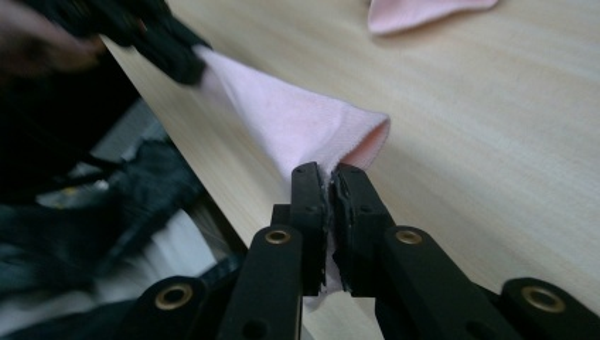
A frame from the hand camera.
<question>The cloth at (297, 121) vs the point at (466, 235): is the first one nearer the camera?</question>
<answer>yes</answer>
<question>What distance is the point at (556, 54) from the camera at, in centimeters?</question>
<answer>about 16.1 centimeters</answer>
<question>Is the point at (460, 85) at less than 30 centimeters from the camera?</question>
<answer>yes</answer>
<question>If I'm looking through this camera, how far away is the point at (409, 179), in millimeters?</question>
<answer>about 169 millimeters</answer>
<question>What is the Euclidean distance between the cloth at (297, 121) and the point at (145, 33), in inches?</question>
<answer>about 4.8 inches</answer>
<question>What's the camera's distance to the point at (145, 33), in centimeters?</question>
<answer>about 18.1 centimeters</answer>
